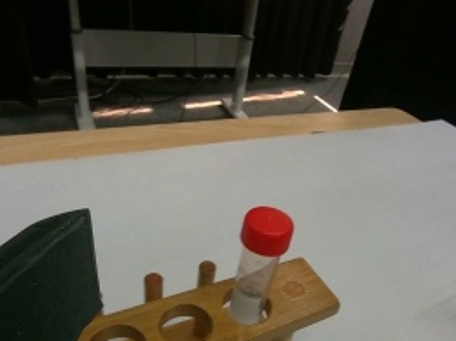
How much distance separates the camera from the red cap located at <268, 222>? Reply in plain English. Around 15.3 cm.
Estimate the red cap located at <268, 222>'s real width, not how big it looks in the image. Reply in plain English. Around 1.9 cm across.
